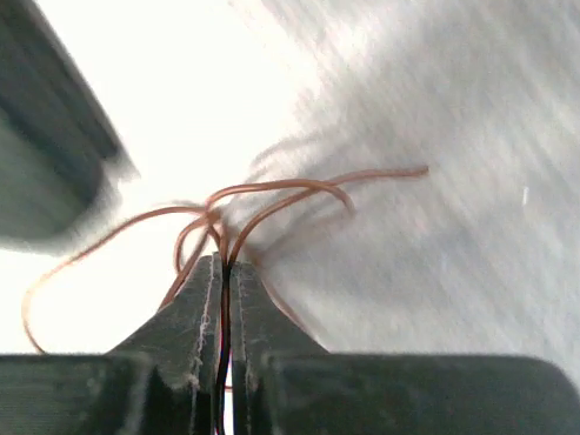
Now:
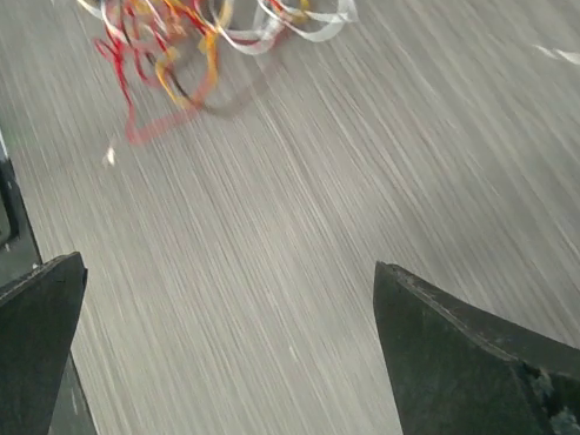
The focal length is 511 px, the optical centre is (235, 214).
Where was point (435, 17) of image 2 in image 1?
out of view
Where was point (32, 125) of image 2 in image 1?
out of view
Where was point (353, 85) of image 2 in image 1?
out of view
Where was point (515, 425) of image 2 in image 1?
on the gripper
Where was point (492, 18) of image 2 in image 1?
out of view
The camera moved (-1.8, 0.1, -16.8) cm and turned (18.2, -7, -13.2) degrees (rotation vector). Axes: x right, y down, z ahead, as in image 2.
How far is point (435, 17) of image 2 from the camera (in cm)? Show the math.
In image 1: out of view, so can't triangulate
Estimated depth: about 27.9 cm
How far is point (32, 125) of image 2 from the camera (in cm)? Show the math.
In image 1: out of view, so can't triangulate
Estimated depth: about 42.9 cm
